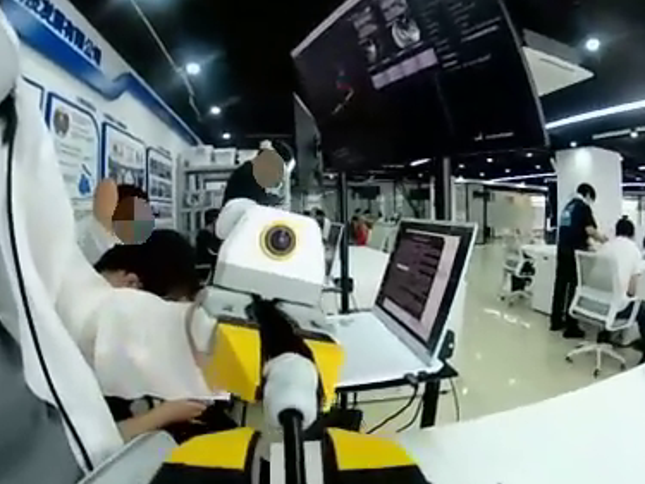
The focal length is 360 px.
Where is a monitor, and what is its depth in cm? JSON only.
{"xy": [427, 264], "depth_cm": 67.1}
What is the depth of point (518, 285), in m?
4.046
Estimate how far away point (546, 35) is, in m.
2.014
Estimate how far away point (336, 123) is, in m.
0.819
